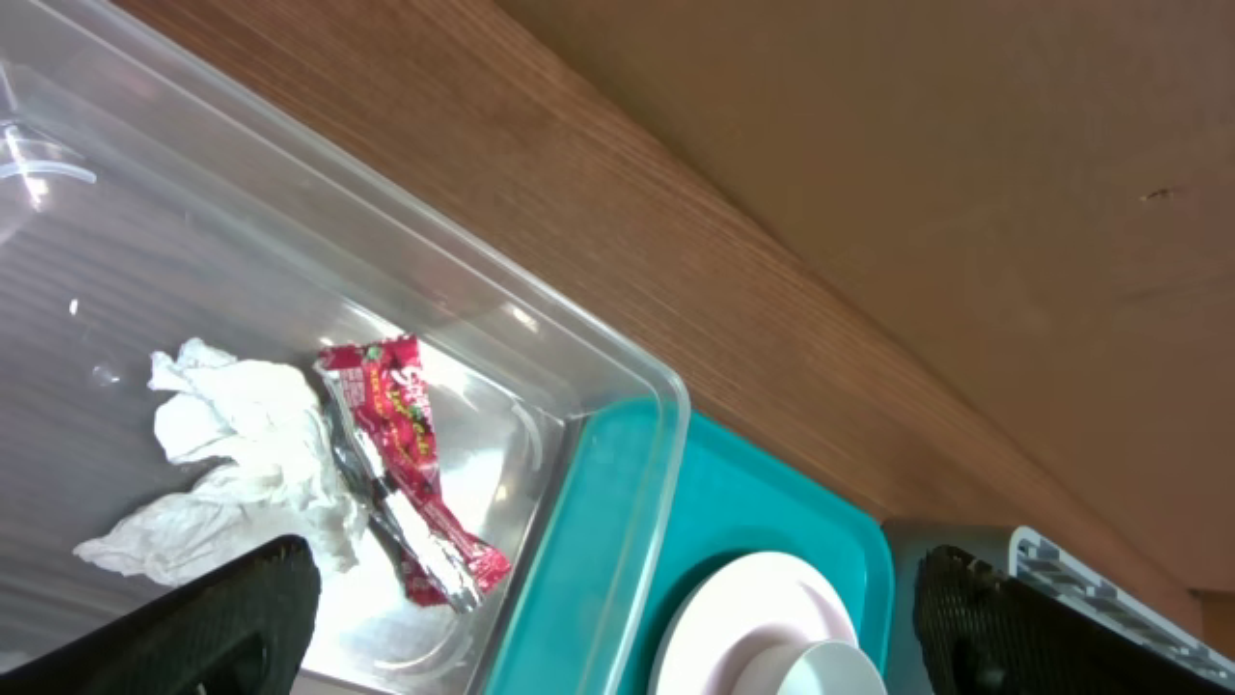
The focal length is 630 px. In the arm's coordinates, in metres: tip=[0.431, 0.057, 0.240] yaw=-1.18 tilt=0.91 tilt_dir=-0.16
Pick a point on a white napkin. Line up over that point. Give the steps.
White napkin: pixel (242, 412)
Going straight down, the gripper lands at: (328, 540)
Gap right in the picture ≈ -0.042 m
Gap up in the picture ≈ 0.053 m
Picture right, in the arm's axes = (cos(yaw), sin(yaw)) = (cos(-1.18), sin(-1.18)) = (0.381, -0.925)
Picture up, in the arm's axes = (-sin(yaw), cos(yaw)) = (0.925, 0.381)
Move = gap right × picture right + gap up × picture up = -0.042 × (0.381, -0.925) + 0.053 × (0.925, 0.381) = (0.033, 0.059) m
Goal = tip + move = (0.431, 0.057) + (0.033, 0.059) = (0.464, 0.116) m
Length of the move = √(0.033² + 0.059²) = 0.068 m
Lined up before moving (within 0.02 m)? 0.068 ≥ 0.02, so no
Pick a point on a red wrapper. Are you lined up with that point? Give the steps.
Red wrapper: pixel (379, 369)
Going straight down, the gripper lands at: (328, 540)
Gap right in the picture ≈ 0.010 m
Gap up in the picture ≈ 0.078 m
Picture right, in the arm's axes = (cos(yaw), sin(yaw)) = (cos(-1.18), sin(-1.18)) = (0.381, -0.925)
Picture up, in the arm's axes = (-sin(yaw), cos(yaw)) = (0.925, 0.381)
Move = gap right × picture right + gap up × picture up = 0.010 × (0.381, -0.925) + 0.078 × (0.925, 0.381) = (0.076, 0.020) m
Goal = tip + move = (0.431, 0.057) + (0.076, 0.020) = (0.507, 0.077) m
Length of the move = √(0.076² + 0.020²) = 0.079 m
Lined up (within 0.02 m)? 0.079 ≥ 0.02, so no
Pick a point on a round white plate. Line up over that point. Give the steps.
Round white plate: pixel (765, 605)
Going straight down, the gripper lands at: (328, 540)
Gap right in the picture ≈ 0.281 m
Gap up in the picture ≈ -0.042 m
Picture right, in the arm's axes = (cos(yaw), sin(yaw)) = (cos(-1.18), sin(-1.18)) = (0.381, -0.925)
Picture up, in the arm's axes = (-sin(yaw), cos(yaw)) = (0.925, 0.381)
Move = gap right × picture right + gap up × picture up = 0.281 × (0.381, -0.925) + (-0.042) × (0.925, 0.381) = (0.068, -0.276) m
Goal = tip + move = (0.431, 0.057) + (0.068, -0.276) = (0.499, -0.219) m
Length of the move = √(0.068² + (-0.276)²) = 0.284 m
Lined up before moving (within 0.02 m)? 0.284 ≥ 0.02, so no
